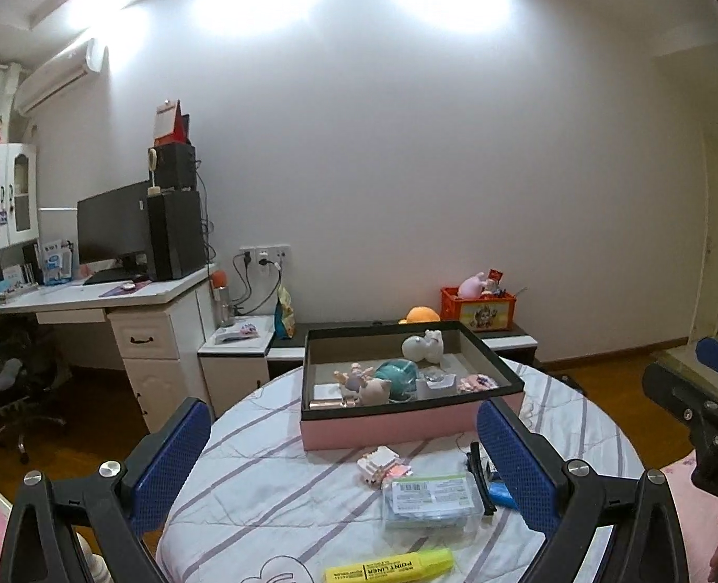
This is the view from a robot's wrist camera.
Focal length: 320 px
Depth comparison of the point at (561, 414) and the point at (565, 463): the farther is the point at (561, 414).
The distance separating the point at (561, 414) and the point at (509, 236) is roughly 134 centimetres.
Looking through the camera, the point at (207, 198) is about 139 centimetres away.
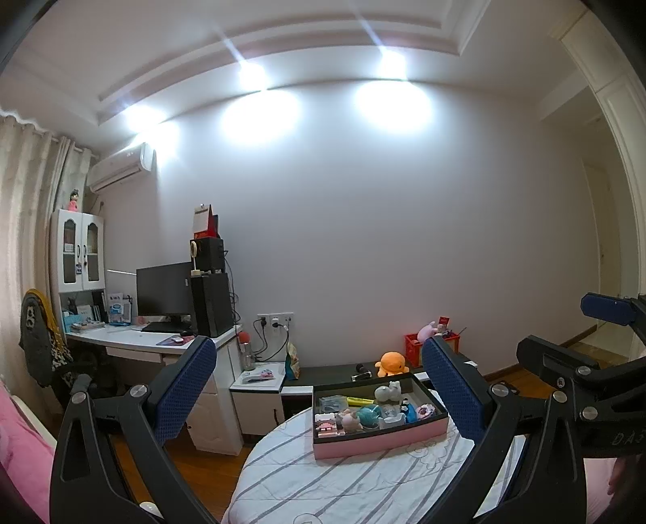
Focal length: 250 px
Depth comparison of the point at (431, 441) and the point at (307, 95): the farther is the point at (307, 95).
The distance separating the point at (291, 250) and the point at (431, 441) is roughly 138 centimetres.
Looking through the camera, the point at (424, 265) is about 157 centimetres away.
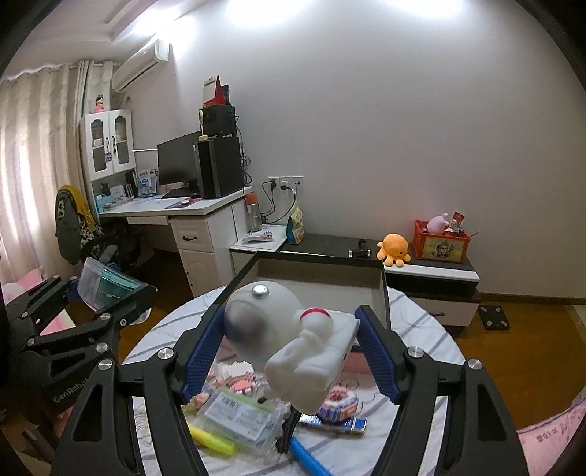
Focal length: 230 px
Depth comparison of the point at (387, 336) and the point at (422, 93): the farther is the point at (422, 93).
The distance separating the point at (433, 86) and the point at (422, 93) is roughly 10 centimetres.
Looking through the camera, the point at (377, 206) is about 129 centimetres away.
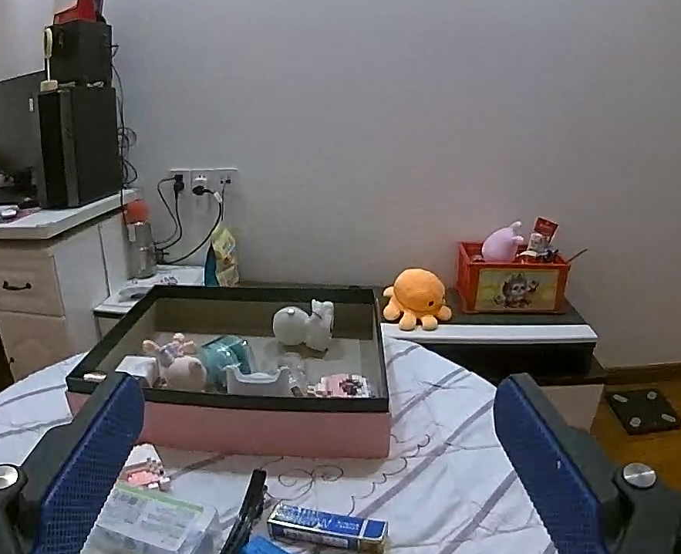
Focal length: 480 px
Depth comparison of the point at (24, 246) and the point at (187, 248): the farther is the point at (187, 248).
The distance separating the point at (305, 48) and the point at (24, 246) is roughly 102 centimetres.
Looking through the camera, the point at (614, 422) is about 141 centimetres away.
